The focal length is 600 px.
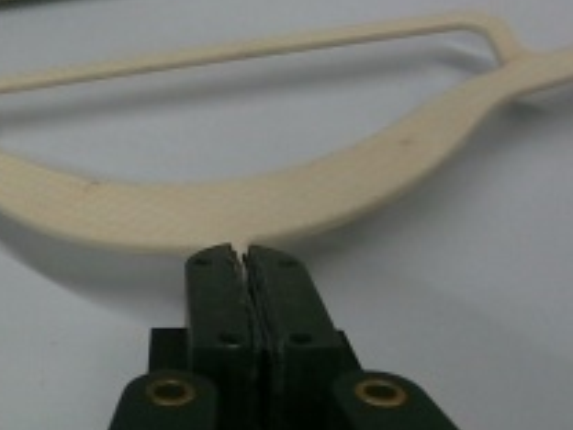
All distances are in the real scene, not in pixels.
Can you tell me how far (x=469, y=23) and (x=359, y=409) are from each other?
0.473 ft

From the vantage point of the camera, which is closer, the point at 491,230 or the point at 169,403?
the point at 169,403

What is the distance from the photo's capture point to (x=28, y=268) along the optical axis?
0.14 m

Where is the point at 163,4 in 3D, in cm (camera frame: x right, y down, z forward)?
(-4.0, -6.8, 19.3)

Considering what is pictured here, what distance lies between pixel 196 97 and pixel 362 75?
4.6 cm

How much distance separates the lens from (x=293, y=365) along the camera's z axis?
0.07 metres

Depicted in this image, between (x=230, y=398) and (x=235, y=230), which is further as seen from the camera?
(x=235, y=230)

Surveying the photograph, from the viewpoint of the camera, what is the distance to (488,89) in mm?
151

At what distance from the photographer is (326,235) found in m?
0.14

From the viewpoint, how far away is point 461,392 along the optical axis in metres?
0.13

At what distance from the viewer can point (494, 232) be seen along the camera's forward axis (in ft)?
0.48

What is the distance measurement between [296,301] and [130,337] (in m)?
0.06

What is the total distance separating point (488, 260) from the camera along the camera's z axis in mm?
144

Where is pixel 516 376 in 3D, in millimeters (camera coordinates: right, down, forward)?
(46, 33, 129)

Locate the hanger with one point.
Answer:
(158, 210)

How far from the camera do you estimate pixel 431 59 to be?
0.18 metres

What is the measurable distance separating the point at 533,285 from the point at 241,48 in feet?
0.33

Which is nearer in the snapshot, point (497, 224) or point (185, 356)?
point (185, 356)
